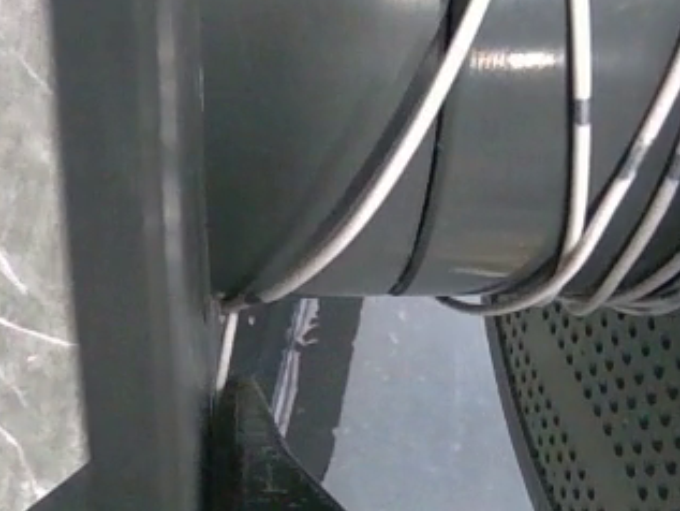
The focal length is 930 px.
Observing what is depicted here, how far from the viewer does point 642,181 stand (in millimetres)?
94

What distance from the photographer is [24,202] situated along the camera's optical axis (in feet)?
1.362

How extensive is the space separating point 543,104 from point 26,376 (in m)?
0.360

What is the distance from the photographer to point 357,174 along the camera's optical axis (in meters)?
0.090

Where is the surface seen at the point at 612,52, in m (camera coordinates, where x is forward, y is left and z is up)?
(0.088, -0.025, 0.018)

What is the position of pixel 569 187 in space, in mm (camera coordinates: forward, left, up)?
(93, -22, 7)

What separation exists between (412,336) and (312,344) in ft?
0.349

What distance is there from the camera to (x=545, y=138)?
91 millimetres

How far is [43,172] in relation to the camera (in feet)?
1.395

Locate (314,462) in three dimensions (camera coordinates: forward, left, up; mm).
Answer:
(539, 16, -121)

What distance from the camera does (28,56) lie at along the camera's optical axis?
42.6 centimetres

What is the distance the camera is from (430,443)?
0.633 meters

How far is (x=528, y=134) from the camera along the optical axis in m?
0.091

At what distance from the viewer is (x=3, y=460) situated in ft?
1.283

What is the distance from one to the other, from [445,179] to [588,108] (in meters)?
0.015

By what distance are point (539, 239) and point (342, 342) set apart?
0.477m
